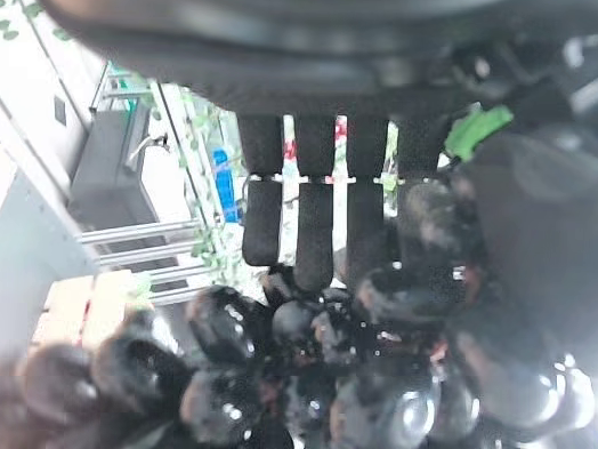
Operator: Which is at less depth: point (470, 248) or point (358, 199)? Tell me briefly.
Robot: Going with point (470, 248).
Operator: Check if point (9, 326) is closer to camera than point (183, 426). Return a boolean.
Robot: false
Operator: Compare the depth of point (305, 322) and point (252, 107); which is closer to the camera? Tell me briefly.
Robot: The closer one is point (252, 107).
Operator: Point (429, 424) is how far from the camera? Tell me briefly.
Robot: 0.071 meters or so.
